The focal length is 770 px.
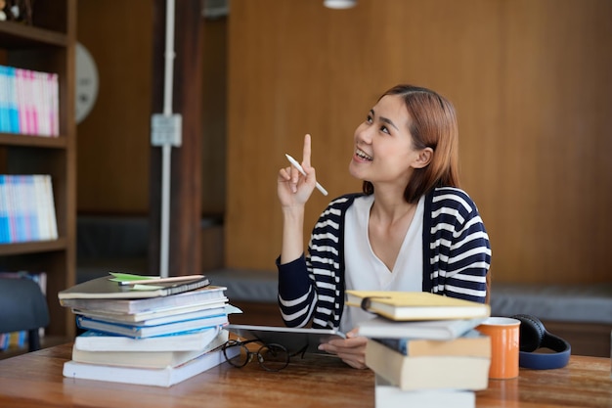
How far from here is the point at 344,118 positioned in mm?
4395

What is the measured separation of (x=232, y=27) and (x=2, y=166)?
1925 mm

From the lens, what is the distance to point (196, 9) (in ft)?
13.1

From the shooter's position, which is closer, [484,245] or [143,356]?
[143,356]

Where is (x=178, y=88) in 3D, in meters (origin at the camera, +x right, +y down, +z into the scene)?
(-0.66, -0.59, 4.00)

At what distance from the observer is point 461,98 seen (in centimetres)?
419

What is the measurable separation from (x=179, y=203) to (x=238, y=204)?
25.0 inches

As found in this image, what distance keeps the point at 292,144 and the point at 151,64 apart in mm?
1570

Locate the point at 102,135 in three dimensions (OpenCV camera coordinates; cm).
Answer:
(-149, -50, 567)

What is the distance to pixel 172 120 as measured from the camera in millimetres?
3969

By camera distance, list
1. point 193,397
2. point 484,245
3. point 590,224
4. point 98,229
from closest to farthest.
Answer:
point 193,397, point 484,245, point 590,224, point 98,229

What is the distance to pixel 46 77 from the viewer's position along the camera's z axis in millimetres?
3350

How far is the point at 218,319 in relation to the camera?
65.0 inches

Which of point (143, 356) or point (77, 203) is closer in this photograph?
point (143, 356)

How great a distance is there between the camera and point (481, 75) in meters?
4.16

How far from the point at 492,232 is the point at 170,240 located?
1.72m

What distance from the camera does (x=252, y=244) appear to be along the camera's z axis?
4617mm

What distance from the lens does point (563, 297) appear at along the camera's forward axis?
3.60 meters

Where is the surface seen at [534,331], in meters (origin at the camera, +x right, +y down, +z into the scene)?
(0.51, 0.29, 1.75)

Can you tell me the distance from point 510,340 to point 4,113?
241 cm

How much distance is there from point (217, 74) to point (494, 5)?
1.95 metres

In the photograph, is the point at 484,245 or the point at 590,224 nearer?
the point at 484,245

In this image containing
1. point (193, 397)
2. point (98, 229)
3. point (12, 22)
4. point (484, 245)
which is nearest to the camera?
point (193, 397)
